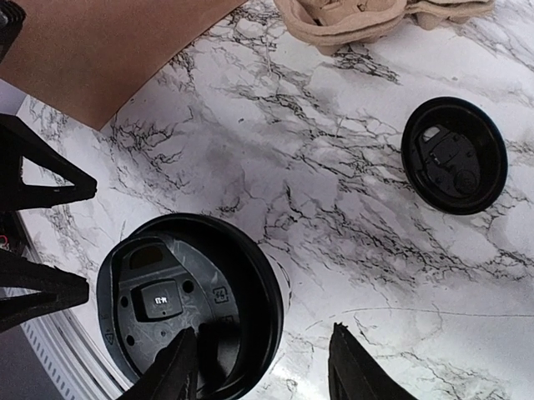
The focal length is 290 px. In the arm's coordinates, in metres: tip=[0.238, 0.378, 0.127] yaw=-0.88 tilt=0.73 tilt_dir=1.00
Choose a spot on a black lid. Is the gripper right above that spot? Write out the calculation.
Black lid: at (455, 160)
Spot straight below the gripper: (265, 341)
Gap right in the image ~ 0.127 m
Gap up in the image ~ 0.099 m
Image right, in the arm's axes = (cos(yaw), sin(yaw)) = (cos(-0.88), sin(-0.88)) = (0.637, -0.771)
Image up, in the arm's axes = (-sin(yaw), cos(yaw)) = (0.771, 0.637)
Move = gap right * image right + gap up * image up = 0.127 * (0.637, -0.771) + 0.099 * (0.771, 0.637) = (0.157, -0.035) m
New position = tip + move = (0.238, 0.378) + (0.157, -0.035) = (0.395, 0.343) m
Distance to move = sqrt(0.157**2 + (-0.035)**2) = 0.161 m
Lined up (within 0.02 m)? 0.161 >= 0.02, so no
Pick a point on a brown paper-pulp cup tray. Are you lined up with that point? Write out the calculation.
Brown paper-pulp cup tray: at (370, 16)
Spot straight below the gripper: (265, 341)
Gap right in the image ~ 0.071 m
Gap up in the image ~ 0.200 m
Image right, in the arm's axes = (cos(yaw), sin(yaw)) = (cos(-0.88), sin(-0.88)) = (0.637, -0.771)
Image up, in the arm's axes = (-sin(yaw), cos(yaw)) = (0.771, 0.637)
Move = gap right * image right + gap up * image up = 0.071 * (0.637, -0.771) + 0.200 * (0.771, 0.637) = (0.199, 0.073) m
New position = tip + move = (0.238, 0.378) + (0.199, 0.073) = (0.437, 0.451) m
Distance to move = sqrt(0.199**2 + 0.073**2) = 0.212 m
Lined up (within 0.02 m)? 0.212 >= 0.02, so no
